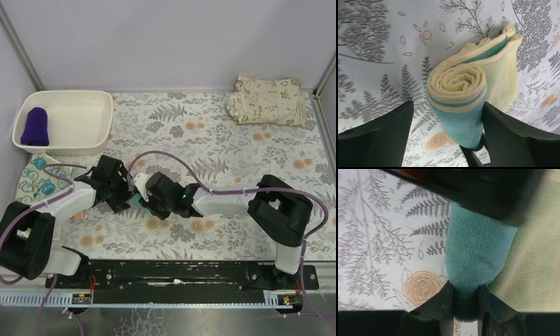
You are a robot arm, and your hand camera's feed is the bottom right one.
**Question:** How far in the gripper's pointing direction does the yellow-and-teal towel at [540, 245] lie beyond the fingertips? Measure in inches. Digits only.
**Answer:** 0.7

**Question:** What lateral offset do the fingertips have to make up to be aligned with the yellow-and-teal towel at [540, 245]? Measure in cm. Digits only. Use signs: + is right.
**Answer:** +6.3

